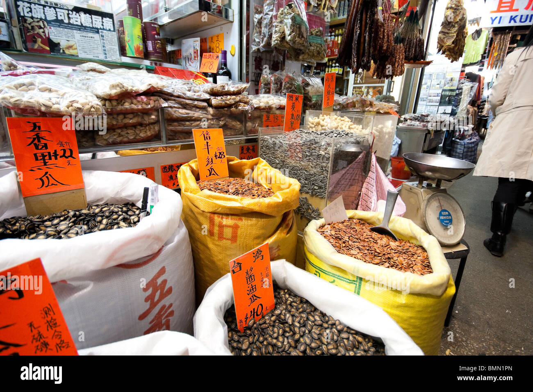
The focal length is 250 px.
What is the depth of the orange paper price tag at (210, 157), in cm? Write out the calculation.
Opposite edges: (206, 128), (214, 179)
True size ≈ 24.3 cm
Size in the image = √((214 − 206)² + (179 − 128)²) = 52 px
Depth = focal length × true size / size in the image = 250 × 24.3 / 52 = 116.8 cm
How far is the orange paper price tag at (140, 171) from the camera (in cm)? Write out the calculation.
Opposite edges: (120, 171), (155, 180)
True size ≈ 16.2 cm
Size in the image = √((155 − 120)² + (180 − 171)²) = 36 px
Depth = focal length × true size / size in the image = 250 × 16.2 / 36 = 112.5 cm
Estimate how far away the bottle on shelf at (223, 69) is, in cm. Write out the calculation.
Opposite edges: (222, 50), (224, 82)
True size ≈ 25.4 cm
Size in the image = √((224 − 222)² + (82 − 50)²) = 32 px
Depth = focal length × true size / size in the image = 250 × 25.4 / 32 = 198.4 cm
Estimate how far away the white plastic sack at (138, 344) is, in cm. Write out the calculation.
Opposite edges: (77, 351), (213, 352)
True size ≈ 29.2 cm
Size in the image = √((213 − 77)² + (352 − 351)²) = 136 px
Depth = focal length × true size / size in the image = 250 × 29.2 / 136 = 53.7 cm
